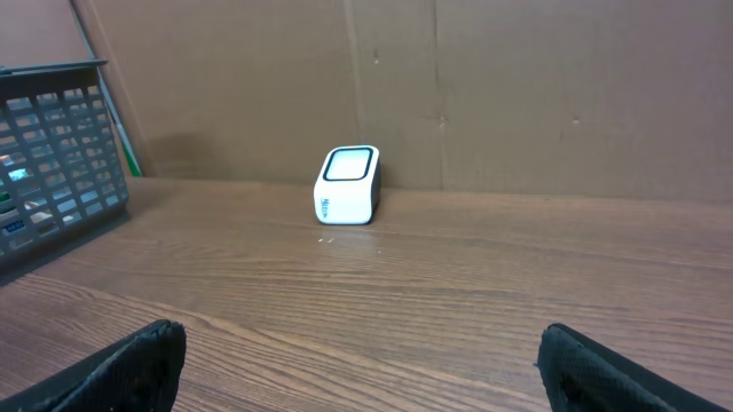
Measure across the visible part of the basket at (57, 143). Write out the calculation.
True span ≈ 25.4 cm
Edge pixels: (50, 64), (65, 232)
Span in the image = √((65 - 50)² + (232 - 64)²) = 169 px
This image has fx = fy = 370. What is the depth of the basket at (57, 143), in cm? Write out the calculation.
Distance = focal length · true span / span in the image = 370 · 25.4 / 169 = 55.6 cm
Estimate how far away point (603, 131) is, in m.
0.512
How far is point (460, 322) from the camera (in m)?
0.355
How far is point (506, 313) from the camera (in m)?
0.359
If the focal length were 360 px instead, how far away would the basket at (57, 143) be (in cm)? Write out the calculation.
Distance = focal length · true span / span in the image = 360 · 25.4 / 169 = 54.1 cm
